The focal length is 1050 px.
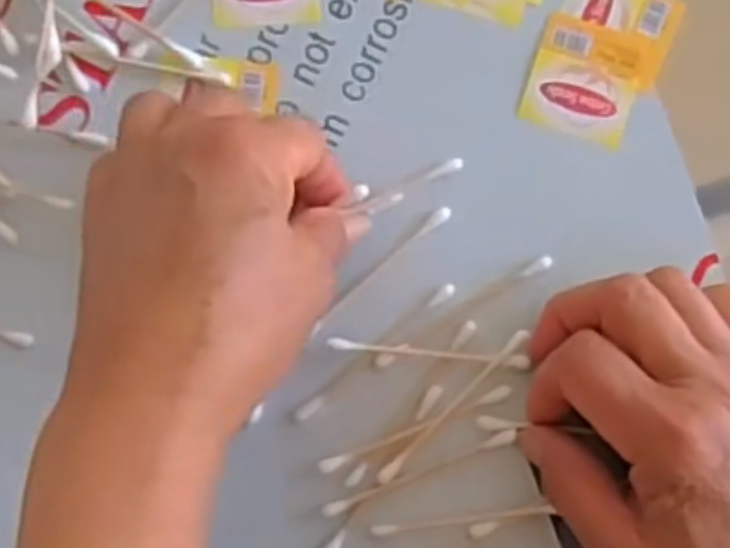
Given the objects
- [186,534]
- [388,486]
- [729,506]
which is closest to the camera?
[186,534]

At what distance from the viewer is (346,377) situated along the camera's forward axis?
0.38m

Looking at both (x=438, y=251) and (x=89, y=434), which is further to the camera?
(x=438, y=251)

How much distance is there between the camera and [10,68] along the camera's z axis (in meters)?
0.39

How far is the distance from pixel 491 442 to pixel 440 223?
0.08 metres

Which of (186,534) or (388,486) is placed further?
(388,486)

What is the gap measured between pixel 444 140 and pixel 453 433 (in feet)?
0.35

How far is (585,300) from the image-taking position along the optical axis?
0.34 metres

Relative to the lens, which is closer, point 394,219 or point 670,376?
point 670,376

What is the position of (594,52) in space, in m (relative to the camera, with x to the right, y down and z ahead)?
(0.085, -0.082, 0.379)

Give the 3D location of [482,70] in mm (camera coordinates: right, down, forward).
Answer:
(44, -76, 385)

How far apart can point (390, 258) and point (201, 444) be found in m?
0.12

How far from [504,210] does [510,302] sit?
3.4 centimetres

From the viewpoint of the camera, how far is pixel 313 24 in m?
0.39

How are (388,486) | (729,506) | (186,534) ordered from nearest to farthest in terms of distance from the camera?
(186,534)
(729,506)
(388,486)

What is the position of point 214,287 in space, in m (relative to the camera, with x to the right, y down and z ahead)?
(-0.040, 0.004, 0.290)

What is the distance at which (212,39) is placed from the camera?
0.40 m

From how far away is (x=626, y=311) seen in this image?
13.05 inches

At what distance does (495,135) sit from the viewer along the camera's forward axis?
0.38 m

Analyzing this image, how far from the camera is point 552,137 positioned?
0.38m

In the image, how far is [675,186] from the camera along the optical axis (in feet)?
1.22

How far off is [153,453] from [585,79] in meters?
0.21

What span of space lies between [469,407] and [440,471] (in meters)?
0.03
